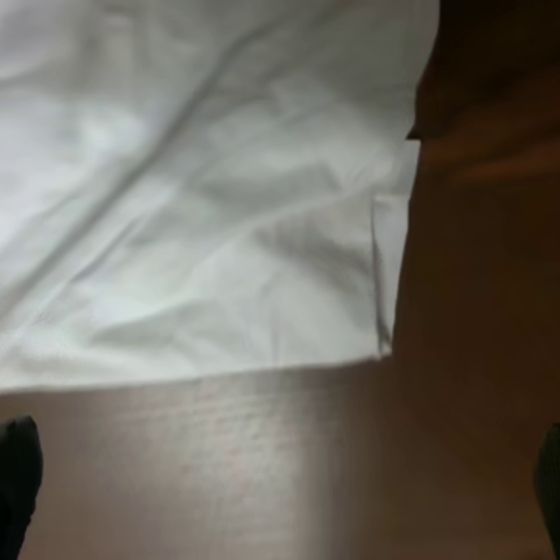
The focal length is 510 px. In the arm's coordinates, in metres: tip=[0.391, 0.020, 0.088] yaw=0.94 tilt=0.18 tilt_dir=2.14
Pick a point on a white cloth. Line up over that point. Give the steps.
White cloth: at (94, 170)
Going straight down, the gripper lands at: (272, 304)
Error right in the picture ~ -0.061 m
Error up in the picture ~ 0.048 m
Picture right, in the arm's axes = (cos(yaw), sin(yaw)) = (cos(0.94), sin(0.94)) = (0.590, 0.808)
Picture up, in the arm's axes = (-sin(yaw), cos(yaw)) = (-0.808, 0.590)
Move = error right * picture right + error up * picture up = -0.061 * (0.590, 0.808) + 0.048 * (-0.808, 0.590) = (-0.075, -0.021) m
Goal = tip + move = (0.391, 0.020) + (-0.075, -0.021) = (0.316, -0.001) m
Length of the move = sqrt((-0.075)**2 + (-0.021)**2) = 0.078 m
Lined up before the move (within 0.02 m)? 0.078 >= 0.02, so no
